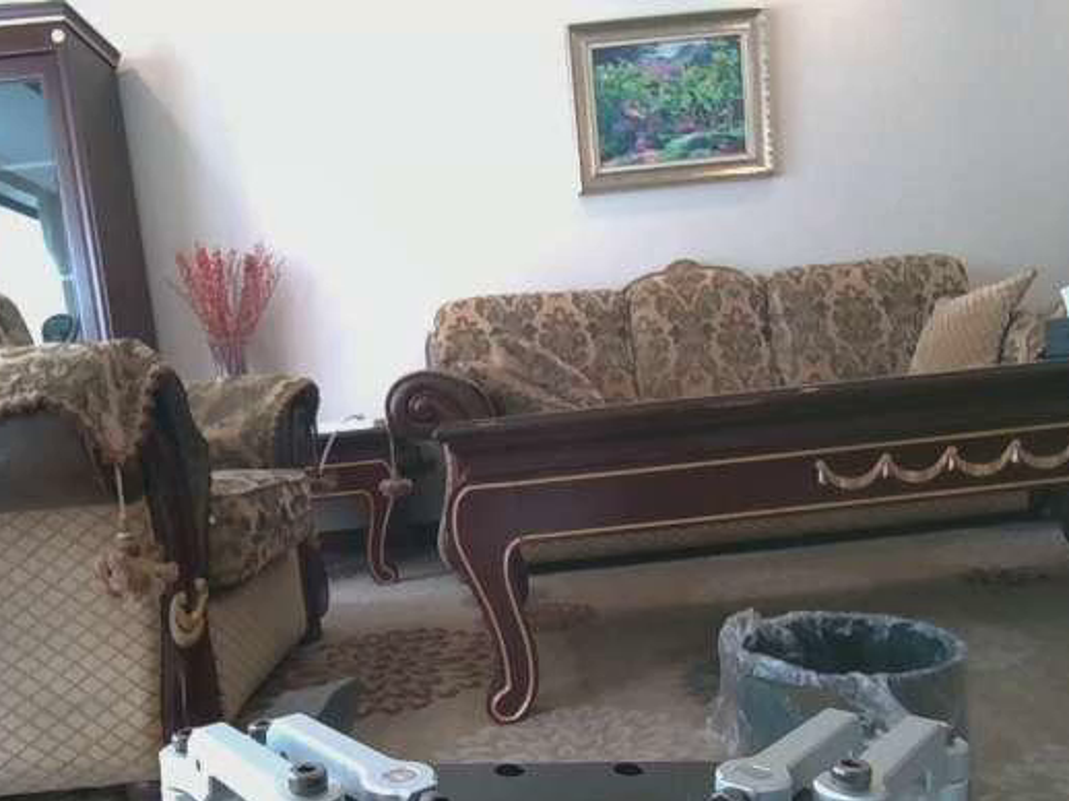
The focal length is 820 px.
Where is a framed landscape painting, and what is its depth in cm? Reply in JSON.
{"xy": [669, 100], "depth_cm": 322.1}
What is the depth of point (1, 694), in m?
1.122
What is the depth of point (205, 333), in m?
3.311
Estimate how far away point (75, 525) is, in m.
1.076
